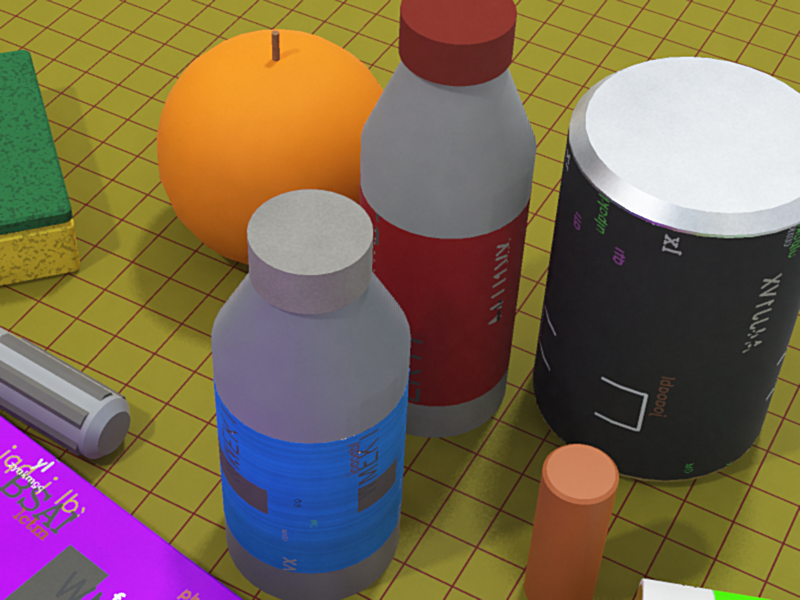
<question>Give me the range from the camera to the spot at pixel <29, 243>.</question>
<answer>I'd estimate 50.4 cm.</answer>
<question>Please tell me the depth of the can located at <672, 266> as seen from the camera.</question>
<answer>That's 39.9 cm.</answer>
<question>Please compute the straight-line distance between the spot at pixel <559, 245> and the cylinder located at <570, 523>.</question>
<answer>About 8.1 cm, straight-line.</answer>
<question>farther from camera: the spot at pixel <559, 245> or the bottle located at <311, 402>?</question>
<answer>The spot at pixel <559, 245> is the more distant one.</answer>
<question>I'd like the distance from the camera to the cylinder located at <570, 523>.</question>
<answer>The depth is 39.9 cm.</answer>
<question>Of the spot at pixel <588, 485> and the spot at pixel <166, 257>, which sits deeper in the scene?</question>
<answer>The spot at pixel <166, 257> is the farther one.</answer>
<question>Estimate how far from the lens the spot at pixel <129, 531> is.</question>
<answer>It's roughly 41.6 cm from the lens.</answer>
